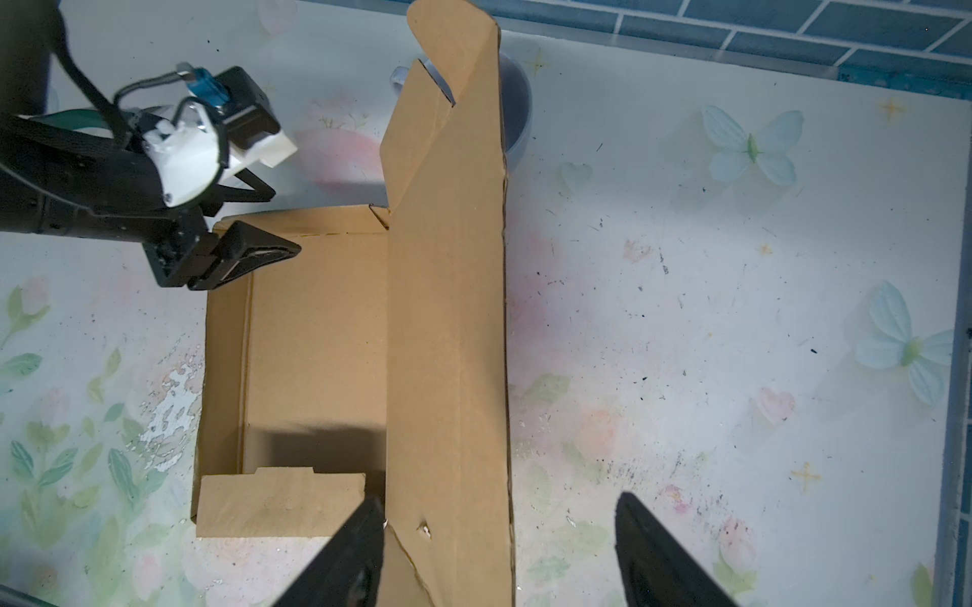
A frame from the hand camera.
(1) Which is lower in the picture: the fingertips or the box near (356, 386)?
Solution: the fingertips
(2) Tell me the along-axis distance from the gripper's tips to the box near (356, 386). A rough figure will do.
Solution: 0.23 meters
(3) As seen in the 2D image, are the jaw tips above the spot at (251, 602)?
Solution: yes
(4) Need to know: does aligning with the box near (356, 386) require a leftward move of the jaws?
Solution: yes
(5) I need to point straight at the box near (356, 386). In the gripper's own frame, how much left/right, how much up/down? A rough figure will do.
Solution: left: 0.15 meters and down: 0.14 meters
